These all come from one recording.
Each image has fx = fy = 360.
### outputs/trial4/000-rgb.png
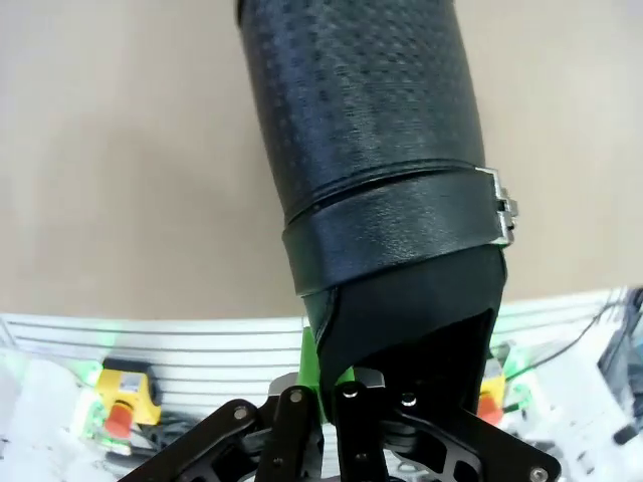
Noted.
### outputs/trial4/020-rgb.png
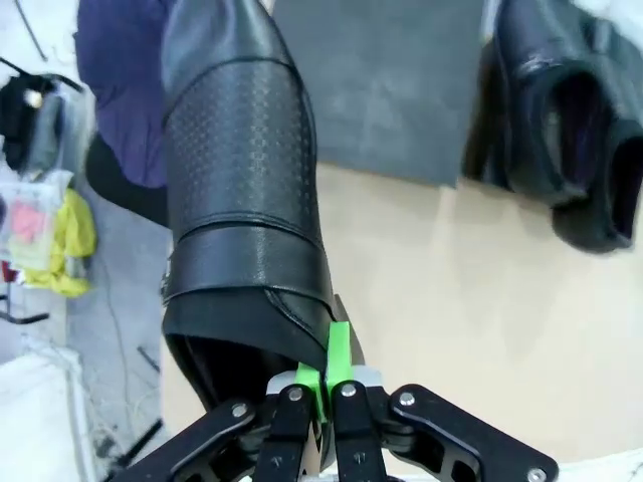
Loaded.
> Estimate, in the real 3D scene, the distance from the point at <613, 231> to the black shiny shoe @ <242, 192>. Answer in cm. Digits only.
30.2
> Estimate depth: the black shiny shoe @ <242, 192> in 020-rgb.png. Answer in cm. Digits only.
12.4
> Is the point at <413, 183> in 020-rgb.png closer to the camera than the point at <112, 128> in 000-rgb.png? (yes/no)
no
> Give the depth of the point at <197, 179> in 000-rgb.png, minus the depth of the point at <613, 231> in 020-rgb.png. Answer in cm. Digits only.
-5.6
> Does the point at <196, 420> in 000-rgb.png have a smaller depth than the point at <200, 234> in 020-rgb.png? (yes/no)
no
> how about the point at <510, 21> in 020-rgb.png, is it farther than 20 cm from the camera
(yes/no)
yes
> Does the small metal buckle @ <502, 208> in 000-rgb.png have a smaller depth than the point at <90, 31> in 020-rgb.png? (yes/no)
yes
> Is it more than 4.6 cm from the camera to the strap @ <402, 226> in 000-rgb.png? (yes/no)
yes
